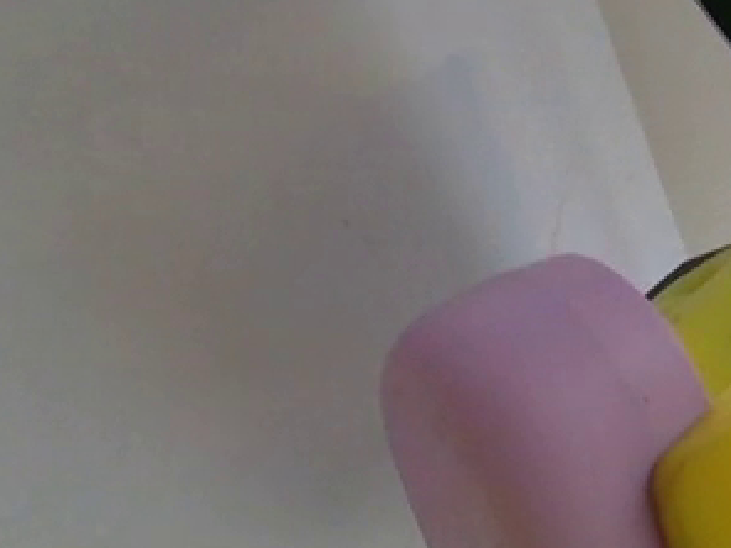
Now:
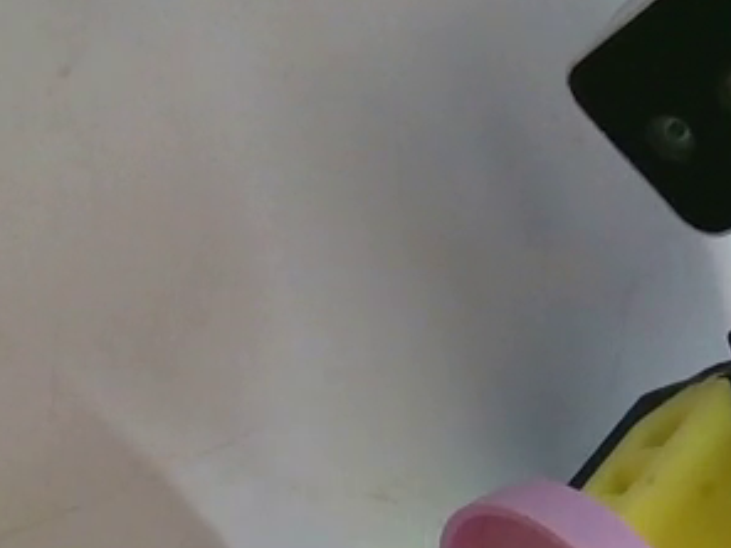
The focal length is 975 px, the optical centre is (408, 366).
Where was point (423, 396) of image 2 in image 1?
[223, 474]
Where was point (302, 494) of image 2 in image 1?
out of view
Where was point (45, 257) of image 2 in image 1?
out of view
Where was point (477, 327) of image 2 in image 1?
[277, 411]
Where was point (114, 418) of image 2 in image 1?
out of view
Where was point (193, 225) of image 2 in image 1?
out of view
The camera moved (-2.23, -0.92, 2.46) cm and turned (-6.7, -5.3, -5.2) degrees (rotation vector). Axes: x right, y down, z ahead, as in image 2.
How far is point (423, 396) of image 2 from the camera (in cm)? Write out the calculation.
In image 1: (223, 474)
Lens distortion: small
With the camera's turn undone = (223, 474) rotated by (6.7, 5.3, 5.2) degrees = (312, 346)
Disparity in x = 312 − 423 = -111 px
Pixels from centre = 312 − 408 = -96 px
Depth = (focal length × move right − pixels from centre × move ahead) / disparity = (975 × (-2.23) − (-96) × 2.46) / (-111) = (-2174.25 − (-236.16)) / (-111) = -1938.09 / (-111) = 17.5 cm
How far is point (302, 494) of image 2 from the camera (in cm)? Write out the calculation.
In image 1: out of view, so can't triangulate
Estimated depth ≈ 14.4 cm
